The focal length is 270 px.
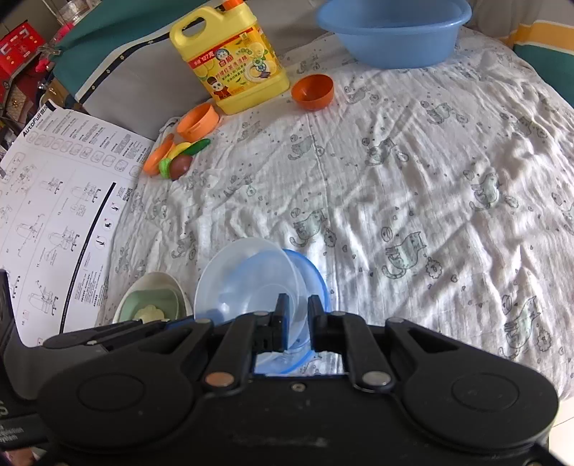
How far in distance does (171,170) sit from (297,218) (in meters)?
0.296

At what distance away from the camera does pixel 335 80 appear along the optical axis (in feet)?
1.265

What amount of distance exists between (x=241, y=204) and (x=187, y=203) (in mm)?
112

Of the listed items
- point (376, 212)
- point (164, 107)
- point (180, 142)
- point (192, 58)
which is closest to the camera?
point (376, 212)

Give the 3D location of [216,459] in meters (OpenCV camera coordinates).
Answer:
(-0.014, 0.039, 0.033)

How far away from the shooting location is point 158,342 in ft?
0.237

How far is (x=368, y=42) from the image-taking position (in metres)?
0.306

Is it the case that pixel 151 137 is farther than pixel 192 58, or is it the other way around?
pixel 151 137

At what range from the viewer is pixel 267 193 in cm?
32.5

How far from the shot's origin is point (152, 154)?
1.747ft

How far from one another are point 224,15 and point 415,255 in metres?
0.451

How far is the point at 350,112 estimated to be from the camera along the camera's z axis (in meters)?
0.340

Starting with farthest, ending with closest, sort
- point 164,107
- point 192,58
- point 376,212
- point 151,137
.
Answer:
point 151,137 → point 164,107 → point 192,58 → point 376,212

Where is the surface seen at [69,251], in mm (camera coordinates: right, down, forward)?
(-503, 33, 428)

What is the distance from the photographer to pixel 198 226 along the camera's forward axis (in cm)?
34.1

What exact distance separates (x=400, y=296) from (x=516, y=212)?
0.448ft

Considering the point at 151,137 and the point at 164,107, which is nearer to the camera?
the point at 164,107

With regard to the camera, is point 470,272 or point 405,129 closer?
point 470,272

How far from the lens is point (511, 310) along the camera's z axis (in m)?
0.154

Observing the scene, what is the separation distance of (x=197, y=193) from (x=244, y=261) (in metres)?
0.261

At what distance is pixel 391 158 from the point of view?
27.4 cm

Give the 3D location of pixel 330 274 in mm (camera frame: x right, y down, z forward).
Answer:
(30, 34, 239)

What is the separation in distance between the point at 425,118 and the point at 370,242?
7.18 inches
